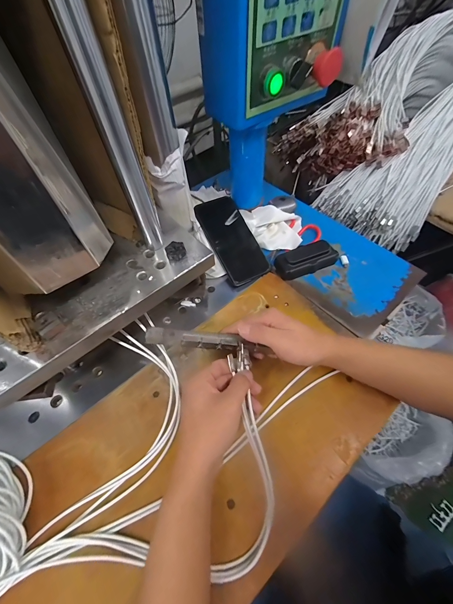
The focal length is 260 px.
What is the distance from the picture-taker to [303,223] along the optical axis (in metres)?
0.511

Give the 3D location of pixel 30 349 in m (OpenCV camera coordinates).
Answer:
(-0.192, 0.046, 0.253)

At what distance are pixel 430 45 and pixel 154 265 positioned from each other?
0.840 metres

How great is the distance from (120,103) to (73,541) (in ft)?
1.363

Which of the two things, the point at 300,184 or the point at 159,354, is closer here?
the point at 159,354

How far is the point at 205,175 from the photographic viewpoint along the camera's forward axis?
80.2 cm

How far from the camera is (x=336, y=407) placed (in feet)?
1.081

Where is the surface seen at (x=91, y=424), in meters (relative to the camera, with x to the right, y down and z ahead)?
(-0.172, 0.156, 0.330)

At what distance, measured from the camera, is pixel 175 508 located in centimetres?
22.6

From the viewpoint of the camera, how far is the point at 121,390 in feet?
1.157

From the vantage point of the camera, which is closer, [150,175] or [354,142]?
[150,175]

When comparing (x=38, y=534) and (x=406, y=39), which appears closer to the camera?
(x=38, y=534)

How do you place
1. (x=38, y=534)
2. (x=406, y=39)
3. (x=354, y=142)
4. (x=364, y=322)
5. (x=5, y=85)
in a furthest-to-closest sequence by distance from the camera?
1. (x=406, y=39)
2. (x=354, y=142)
3. (x=364, y=322)
4. (x=38, y=534)
5. (x=5, y=85)

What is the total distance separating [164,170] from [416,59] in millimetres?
708

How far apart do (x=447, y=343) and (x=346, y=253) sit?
570 mm

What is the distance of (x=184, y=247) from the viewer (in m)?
0.320

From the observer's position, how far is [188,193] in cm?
37.9

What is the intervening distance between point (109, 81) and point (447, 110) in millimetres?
676

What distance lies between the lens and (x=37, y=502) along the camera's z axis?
11.31 inches

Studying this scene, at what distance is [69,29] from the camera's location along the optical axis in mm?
169

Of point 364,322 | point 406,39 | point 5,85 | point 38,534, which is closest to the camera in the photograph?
point 5,85

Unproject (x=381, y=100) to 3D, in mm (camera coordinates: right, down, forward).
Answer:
(346, -450, 577)

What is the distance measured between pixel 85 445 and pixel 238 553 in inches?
8.28
